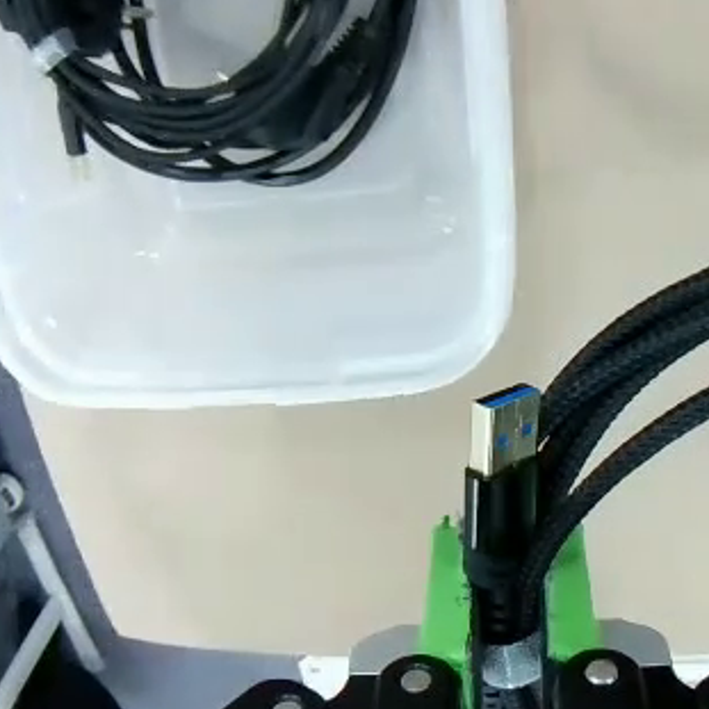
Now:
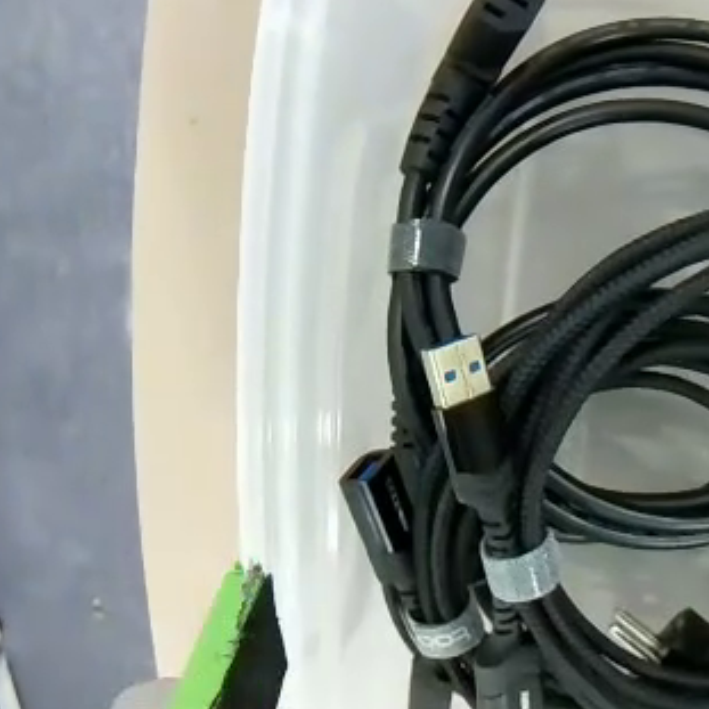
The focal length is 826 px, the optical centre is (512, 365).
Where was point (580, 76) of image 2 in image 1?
out of view
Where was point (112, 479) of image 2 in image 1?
hidden
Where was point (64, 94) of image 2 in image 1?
out of view
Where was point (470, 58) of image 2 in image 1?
out of view
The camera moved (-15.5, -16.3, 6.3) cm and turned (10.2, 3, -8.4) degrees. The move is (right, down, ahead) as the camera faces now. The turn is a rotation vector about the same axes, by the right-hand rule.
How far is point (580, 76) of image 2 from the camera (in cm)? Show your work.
Same point in image 1: out of view, so can't triangulate
Estimated depth ≈ 21.3 cm
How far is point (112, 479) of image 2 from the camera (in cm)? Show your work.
Same point in image 1: hidden, so can't triangulate
Estimated depth ≈ 127.9 cm
